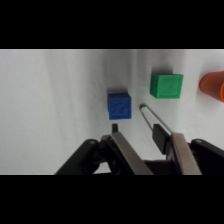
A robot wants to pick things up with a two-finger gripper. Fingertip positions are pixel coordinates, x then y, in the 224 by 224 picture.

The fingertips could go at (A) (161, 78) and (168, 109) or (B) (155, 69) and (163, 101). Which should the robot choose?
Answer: B

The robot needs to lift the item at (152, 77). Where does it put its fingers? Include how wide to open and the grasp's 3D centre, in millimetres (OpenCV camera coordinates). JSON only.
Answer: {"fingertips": [[159, 100], [165, 70]], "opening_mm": 73, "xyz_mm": [126, -69, 305]}

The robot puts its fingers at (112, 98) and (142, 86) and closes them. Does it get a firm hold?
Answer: No

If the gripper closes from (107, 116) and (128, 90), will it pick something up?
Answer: Yes

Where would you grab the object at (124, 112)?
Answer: [[104, 105], [133, 104]]

